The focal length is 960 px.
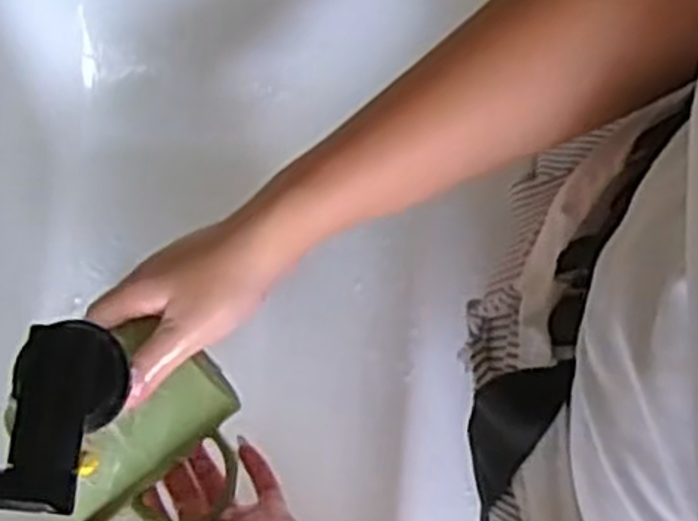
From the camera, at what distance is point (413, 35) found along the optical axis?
2.045ft

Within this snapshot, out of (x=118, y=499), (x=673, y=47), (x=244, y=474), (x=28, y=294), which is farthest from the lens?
(x=28, y=294)

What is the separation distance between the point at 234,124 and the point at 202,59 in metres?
0.050

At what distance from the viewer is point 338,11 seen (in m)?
0.620

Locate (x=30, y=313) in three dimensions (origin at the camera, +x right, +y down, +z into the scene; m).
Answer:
(-0.213, 0.035, 0.631)

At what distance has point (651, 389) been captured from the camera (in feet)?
1.000

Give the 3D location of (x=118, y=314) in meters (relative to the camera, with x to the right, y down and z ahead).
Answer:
(-0.123, 0.029, 0.505)

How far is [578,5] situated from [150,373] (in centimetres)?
26.8

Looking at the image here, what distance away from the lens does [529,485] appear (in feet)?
1.318

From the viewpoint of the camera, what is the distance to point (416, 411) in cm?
54.8

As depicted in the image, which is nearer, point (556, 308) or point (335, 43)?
point (556, 308)

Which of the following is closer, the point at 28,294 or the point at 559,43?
the point at 559,43

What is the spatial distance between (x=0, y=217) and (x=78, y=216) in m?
0.056

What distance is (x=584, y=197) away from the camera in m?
0.412

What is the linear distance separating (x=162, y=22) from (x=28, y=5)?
8.6 cm

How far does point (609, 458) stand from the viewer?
326mm

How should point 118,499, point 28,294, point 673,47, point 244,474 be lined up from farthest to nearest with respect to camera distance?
point 28,294
point 244,474
point 118,499
point 673,47

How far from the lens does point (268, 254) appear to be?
464 millimetres

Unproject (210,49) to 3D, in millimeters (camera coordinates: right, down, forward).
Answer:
(-94, -143, 638)

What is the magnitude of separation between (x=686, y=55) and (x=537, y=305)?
11.7 cm

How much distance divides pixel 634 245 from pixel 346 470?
31.1 cm

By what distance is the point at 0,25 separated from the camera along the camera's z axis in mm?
589

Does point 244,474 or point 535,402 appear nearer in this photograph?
point 535,402
